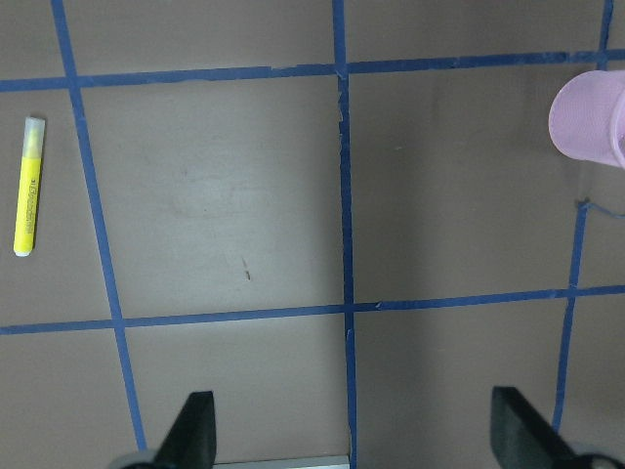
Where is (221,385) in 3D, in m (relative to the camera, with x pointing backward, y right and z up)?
(-0.501, -0.104, -0.165)

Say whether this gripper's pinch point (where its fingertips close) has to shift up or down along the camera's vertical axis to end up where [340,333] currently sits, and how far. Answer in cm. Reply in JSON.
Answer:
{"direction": "down", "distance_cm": 4.8}

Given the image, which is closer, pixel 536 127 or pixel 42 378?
pixel 536 127

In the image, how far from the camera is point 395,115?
1.390 feet

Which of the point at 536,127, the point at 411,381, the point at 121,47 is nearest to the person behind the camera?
the point at 121,47

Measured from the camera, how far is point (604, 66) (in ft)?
1.376

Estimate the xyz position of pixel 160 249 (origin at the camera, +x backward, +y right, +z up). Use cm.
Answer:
(-45.1, -15.4, -1.3)

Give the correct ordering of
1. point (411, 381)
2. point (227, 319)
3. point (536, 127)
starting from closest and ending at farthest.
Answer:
point (536, 127), point (227, 319), point (411, 381)

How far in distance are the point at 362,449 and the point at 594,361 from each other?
0.285 meters

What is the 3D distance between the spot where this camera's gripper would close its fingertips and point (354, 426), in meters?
0.402

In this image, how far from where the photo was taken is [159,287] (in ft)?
1.521

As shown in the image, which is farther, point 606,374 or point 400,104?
point 606,374

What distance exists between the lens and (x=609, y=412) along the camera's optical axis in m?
0.538

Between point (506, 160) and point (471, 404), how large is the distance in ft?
0.919

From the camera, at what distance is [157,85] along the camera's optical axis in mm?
406

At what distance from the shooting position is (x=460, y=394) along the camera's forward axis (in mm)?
519

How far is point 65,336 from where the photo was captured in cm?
47.5

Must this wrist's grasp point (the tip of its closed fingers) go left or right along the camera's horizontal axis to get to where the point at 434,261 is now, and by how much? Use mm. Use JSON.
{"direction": "right", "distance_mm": 111}

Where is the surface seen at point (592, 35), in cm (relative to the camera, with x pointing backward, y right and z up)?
(-41.1, 25.3, 18.3)

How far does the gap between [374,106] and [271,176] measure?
0.382 feet

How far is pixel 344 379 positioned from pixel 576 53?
1.310ft

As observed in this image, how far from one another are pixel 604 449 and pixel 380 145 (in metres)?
0.474

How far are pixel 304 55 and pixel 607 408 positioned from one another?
529 mm

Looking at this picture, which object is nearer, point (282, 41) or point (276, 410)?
point (282, 41)

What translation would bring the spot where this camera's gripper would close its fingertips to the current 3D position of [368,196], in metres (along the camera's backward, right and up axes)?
(-0.285, 0.040, 0.096)

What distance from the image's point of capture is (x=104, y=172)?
42.6cm

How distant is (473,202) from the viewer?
45.3 centimetres
